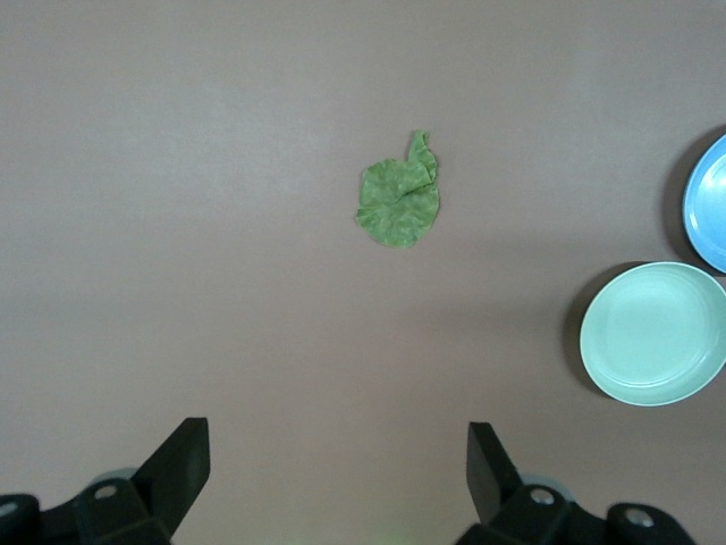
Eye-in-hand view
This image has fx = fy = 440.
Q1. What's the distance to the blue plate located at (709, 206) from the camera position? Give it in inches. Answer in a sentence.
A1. The camera is separated from the blue plate located at (709, 206) by 22.0 in.

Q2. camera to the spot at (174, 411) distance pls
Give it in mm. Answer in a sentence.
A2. The distance from the camera to the spot at (174, 411) is 645 mm.

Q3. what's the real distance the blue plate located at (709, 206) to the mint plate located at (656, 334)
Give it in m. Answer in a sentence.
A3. distance from the blue plate located at (709, 206) to the mint plate located at (656, 334) is roughly 0.178 m

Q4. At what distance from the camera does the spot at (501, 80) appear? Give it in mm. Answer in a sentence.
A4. The spot at (501, 80) sits 546 mm from the camera.

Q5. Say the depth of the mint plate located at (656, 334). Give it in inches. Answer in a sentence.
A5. Relative to the camera, the mint plate located at (656, 334) sits at a depth of 23.2 in.

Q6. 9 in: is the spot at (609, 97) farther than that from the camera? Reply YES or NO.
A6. YES

